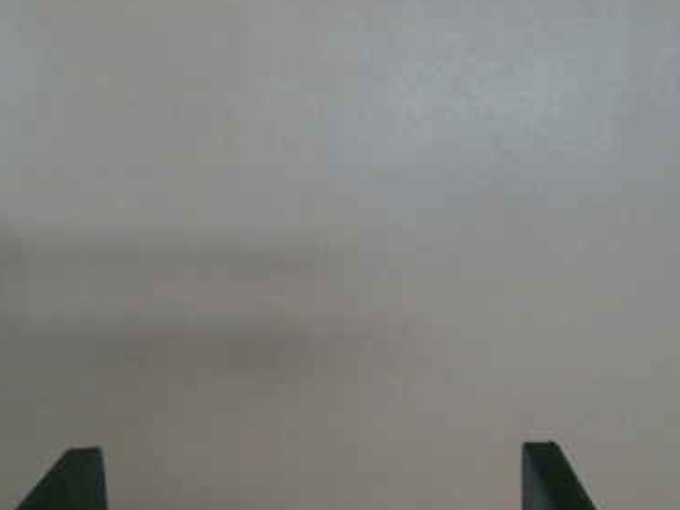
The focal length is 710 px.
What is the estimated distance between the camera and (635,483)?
65.6cm

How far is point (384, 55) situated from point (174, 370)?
342 mm

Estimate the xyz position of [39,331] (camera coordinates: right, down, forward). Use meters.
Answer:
(-0.276, 0.069, 0.665)

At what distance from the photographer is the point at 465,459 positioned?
2.170 ft

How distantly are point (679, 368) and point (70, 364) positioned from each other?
1.822ft

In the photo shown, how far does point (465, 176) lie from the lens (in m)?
0.621

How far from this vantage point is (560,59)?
1.968 ft

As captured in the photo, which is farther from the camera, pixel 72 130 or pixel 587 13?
pixel 72 130

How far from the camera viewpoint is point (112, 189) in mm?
640

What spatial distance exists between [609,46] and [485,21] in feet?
0.364

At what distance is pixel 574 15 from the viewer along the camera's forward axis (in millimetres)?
593

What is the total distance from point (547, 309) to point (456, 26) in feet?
0.868

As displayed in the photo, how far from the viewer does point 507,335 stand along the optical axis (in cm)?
64.1

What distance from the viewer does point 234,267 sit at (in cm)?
64.5

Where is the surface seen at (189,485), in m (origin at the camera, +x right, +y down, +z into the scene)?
(-0.139, 0.213, 0.680)

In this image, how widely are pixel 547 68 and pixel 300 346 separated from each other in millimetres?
331

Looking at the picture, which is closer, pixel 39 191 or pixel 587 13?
pixel 587 13

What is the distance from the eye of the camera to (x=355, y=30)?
0.606 meters

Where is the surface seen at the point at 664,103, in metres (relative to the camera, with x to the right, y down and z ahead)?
(0.285, -0.133, 0.601)

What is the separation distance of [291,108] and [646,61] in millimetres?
314
